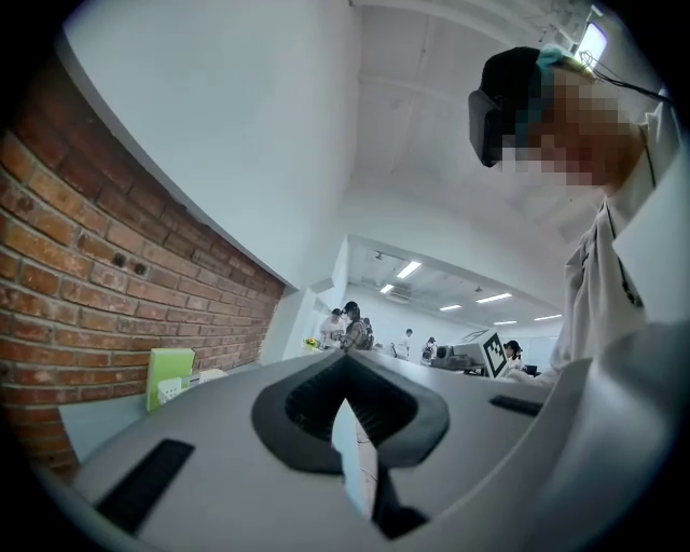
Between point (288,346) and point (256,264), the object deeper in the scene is point (288,346).
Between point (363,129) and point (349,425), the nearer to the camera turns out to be point (349,425).
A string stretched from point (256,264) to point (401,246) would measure 131.9 cm.
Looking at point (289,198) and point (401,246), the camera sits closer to point (289,198).
